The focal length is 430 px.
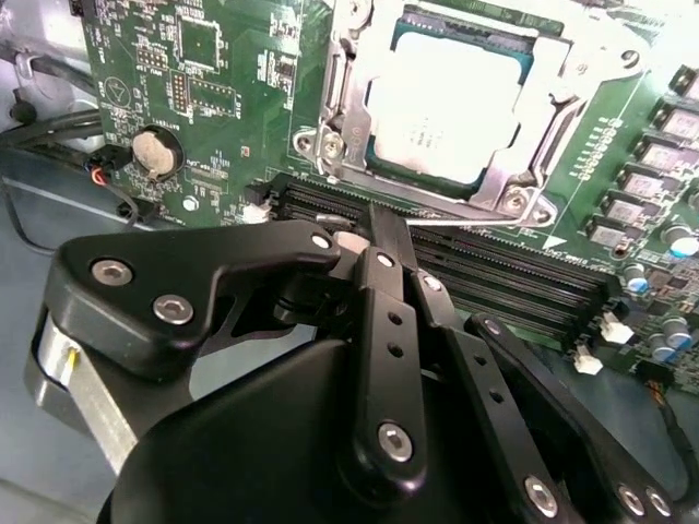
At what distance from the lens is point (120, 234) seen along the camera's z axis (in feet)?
0.272

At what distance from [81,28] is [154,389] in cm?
18.7

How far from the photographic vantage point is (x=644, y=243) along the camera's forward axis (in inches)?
6.19

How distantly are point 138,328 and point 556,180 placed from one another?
0.466 feet

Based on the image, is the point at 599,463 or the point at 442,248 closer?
the point at 599,463

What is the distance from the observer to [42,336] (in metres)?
0.077

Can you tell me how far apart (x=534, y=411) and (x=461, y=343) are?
2.5cm

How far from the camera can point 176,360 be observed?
71mm

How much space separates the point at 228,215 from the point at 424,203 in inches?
3.67

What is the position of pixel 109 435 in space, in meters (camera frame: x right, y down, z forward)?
(-0.037, 0.028, 0.067)

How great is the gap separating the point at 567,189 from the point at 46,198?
0.242m

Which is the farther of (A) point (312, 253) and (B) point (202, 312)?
(A) point (312, 253)

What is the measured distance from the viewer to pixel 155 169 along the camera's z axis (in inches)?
7.62

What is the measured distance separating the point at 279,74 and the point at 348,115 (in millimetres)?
31

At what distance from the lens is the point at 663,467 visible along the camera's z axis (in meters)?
0.161

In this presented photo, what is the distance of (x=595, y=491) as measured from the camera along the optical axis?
3.21 inches

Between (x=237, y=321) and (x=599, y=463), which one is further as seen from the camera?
(x=237, y=321)

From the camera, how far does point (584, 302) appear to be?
0.571 ft

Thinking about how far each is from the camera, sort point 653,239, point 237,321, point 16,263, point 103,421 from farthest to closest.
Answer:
point 16,263
point 653,239
point 237,321
point 103,421

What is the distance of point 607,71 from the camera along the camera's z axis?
12.8 cm

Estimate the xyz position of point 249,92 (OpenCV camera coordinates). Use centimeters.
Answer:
(-3.8, -6.4, 16.6)

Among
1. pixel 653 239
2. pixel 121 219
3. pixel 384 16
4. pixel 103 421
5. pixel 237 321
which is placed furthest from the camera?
pixel 121 219

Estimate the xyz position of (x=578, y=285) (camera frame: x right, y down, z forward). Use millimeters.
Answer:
(92, 11, 172)
